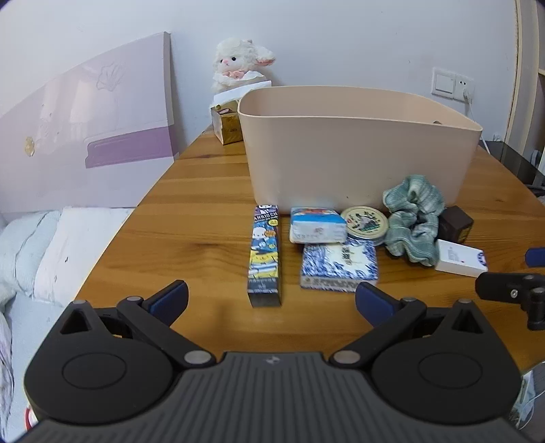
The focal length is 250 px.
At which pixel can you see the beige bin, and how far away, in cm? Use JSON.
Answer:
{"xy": [357, 150], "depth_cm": 22.2}

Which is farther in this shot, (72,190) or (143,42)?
(72,190)

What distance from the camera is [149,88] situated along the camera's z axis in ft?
1.970

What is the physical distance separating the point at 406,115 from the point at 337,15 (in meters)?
0.408

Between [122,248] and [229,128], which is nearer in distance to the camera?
[122,248]

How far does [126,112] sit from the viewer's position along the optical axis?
63.5 centimetres

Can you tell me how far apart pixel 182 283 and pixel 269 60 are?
602 millimetres

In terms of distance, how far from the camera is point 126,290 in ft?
0.718

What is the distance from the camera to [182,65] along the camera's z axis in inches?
24.52

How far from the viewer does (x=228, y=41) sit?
51.2 cm

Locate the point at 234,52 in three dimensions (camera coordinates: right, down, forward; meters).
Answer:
(-0.095, -0.419, 0.519)

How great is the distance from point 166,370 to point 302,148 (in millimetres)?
210

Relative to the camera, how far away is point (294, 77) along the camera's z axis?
0.641 m

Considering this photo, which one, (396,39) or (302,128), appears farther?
(396,39)

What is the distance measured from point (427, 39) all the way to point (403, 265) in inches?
28.71

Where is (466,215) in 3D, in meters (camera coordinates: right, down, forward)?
(0.217, -0.008, 0.225)

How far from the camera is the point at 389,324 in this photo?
0.075 meters

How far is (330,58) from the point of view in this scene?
593 millimetres
